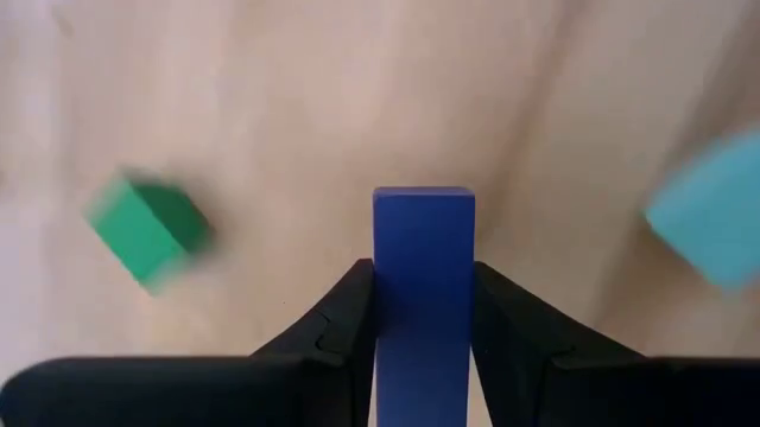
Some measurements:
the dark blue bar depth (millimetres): 93
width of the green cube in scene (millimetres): 36
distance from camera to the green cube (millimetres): 147
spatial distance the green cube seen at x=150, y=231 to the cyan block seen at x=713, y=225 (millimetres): 186
